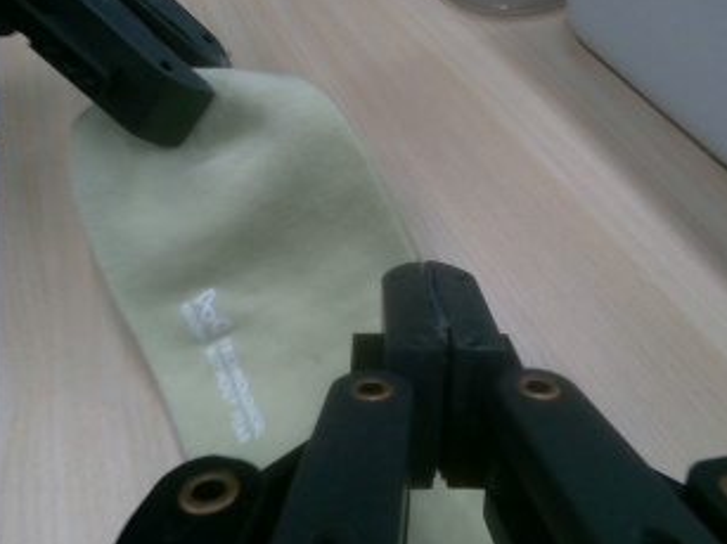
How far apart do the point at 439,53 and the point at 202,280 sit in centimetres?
14.6

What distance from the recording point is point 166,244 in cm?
15.8

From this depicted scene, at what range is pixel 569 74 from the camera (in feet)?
0.688

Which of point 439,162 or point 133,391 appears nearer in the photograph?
point 133,391

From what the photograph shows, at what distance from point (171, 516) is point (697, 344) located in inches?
5.61

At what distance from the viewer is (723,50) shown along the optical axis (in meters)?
0.152

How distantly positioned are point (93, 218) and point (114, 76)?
0.061m

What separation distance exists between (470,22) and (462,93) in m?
0.053

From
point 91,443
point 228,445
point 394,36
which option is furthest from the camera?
point 394,36

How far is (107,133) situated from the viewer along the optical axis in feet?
0.524

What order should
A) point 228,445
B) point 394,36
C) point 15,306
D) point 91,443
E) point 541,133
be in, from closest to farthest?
point 228,445 < point 91,443 < point 15,306 < point 541,133 < point 394,36

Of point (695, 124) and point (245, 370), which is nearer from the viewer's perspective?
point (245, 370)

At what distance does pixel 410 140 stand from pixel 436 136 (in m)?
0.010

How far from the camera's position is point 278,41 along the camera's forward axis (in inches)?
9.56

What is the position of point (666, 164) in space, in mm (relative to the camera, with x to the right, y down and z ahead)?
(107, -38, 177)

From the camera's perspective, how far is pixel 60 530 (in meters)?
0.128

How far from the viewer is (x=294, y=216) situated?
0.154 meters

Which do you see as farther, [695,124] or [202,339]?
[695,124]

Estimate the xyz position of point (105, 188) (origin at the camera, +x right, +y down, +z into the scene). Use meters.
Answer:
(-0.080, -0.026, 0.162)

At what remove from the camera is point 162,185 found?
159mm

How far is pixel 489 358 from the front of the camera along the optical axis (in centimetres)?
7.1

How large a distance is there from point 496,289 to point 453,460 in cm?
8.8

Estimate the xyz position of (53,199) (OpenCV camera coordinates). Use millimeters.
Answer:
(-116, -27, 195)
